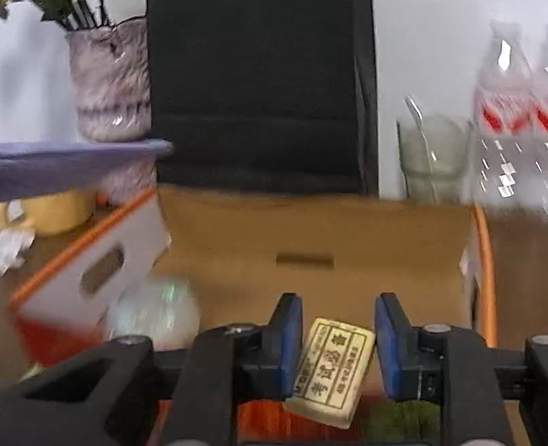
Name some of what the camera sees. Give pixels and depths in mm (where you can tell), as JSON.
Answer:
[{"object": "shiny clear wrapper", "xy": [155, 308]}, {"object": "box", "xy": [324, 240], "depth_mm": 481}, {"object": "pouch", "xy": [27, 163], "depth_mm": 224}]

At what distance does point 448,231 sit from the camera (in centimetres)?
43.6

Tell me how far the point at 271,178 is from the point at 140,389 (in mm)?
488

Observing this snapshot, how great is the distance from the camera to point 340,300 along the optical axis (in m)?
0.443

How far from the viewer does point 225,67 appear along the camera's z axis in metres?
0.531

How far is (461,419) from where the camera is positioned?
0.064 metres

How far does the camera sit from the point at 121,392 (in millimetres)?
74

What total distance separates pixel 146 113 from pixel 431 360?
1.947 ft

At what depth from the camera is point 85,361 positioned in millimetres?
84

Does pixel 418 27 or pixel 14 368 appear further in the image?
pixel 418 27

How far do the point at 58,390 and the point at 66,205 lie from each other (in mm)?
583

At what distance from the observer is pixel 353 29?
0.453 m

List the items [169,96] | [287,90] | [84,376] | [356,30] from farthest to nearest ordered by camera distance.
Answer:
[169,96]
[287,90]
[356,30]
[84,376]

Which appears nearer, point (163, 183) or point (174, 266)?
point (174, 266)

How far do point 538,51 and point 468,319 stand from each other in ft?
1.074

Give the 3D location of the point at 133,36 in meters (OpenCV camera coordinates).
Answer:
(-0.182, -0.228, 0.584)

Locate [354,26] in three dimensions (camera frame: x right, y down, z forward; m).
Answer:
(0.075, -0.190, 0.454)

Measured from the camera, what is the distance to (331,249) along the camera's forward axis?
0.483m
